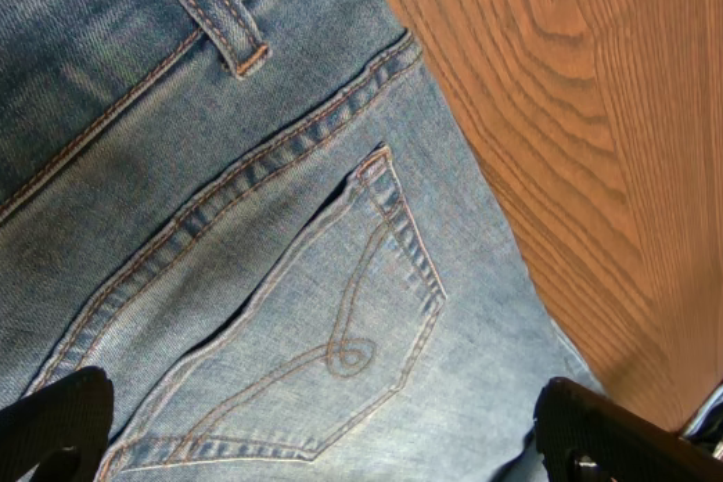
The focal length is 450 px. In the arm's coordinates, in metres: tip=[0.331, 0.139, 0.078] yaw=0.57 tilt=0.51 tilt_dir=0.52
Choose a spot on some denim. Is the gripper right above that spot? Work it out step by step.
Denim: pixel (191, 211)
Going straight down, the gripper lands at: (205, 228)
Offset right in the image ≈ -0.004 m
Offset up in the image ≈ 0.009 m
Image right, in the arm's axes = (cos(yaw), sin(yaw)) = (cos(0.57), sin(0.57)) = (0.842, 0.540)
Image up, in the arm's axes = (-sin(yaw), cos(yaw)) = (-0.540, 0.842)
Move = offset right * image right + offset up * image up = -0.004 * (0.842, 0.540) + 0.009 * (-0.540, 0.842) = (-0.008, 0.005) m
Target = tip + move = (0.331, 0.139) + (-0.008, 0.005) = (0.323, 0.144) m
Length of the move = sqrt((-0.008)^2 + 0.005^2) = 0.009 m
Lined up (within 0.02 m)? 0.009 < 0.02, so yes
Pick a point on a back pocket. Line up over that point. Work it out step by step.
Back pocket: pixel (265, 396)
Going straight down, the gripper lands at: (205, 228)
Offset right in the image ≈ 0.016 m
Offset up in the image ≈ -0.090 m
Image right, in the arm's axes = (cos(yaw), sin(yaw)) = (cos(0.57), sin(0.57)) = (0.842, 0.540)
Image up, in the arm's axes = (-sin(yaw), cos(yaw)) = (-0.540, 0.842)
Move = offset right * image right + offset up * image up = 0.016 * (0.842, 0.540) + (-0.090) * (-0.540, 0.842) = (0.062, -0.067) m
Target = tip + move = (0.331, 0.139) + (0.062, -0.067) = (0.393, 0.072) m
Length of the move = sqrt(0.062^2 + (-0.067)^2) = 0.091 m
Lined up before the move (within 0.02 m)? 0.091 >= 0.02, so no
